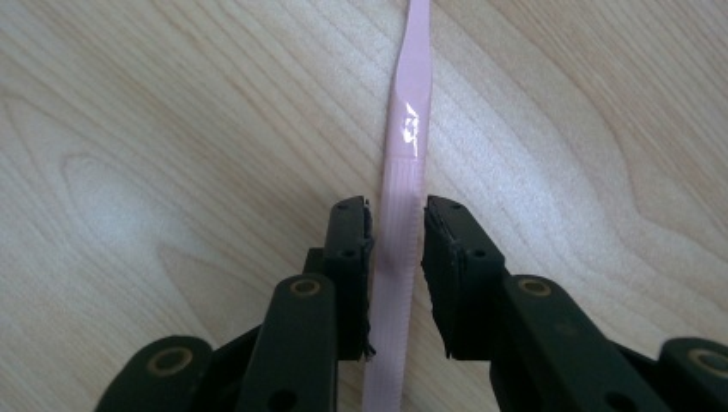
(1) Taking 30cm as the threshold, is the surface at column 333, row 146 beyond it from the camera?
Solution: no
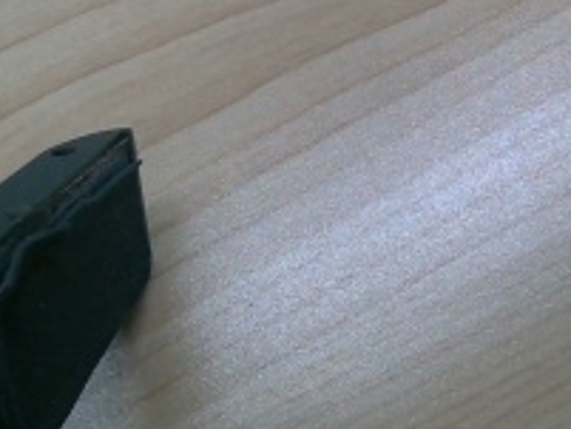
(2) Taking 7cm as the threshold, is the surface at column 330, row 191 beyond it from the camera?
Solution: yes
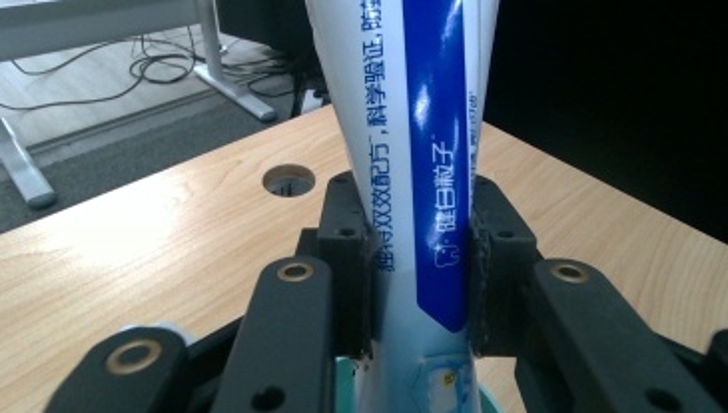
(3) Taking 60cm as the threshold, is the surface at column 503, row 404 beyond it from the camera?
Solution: no
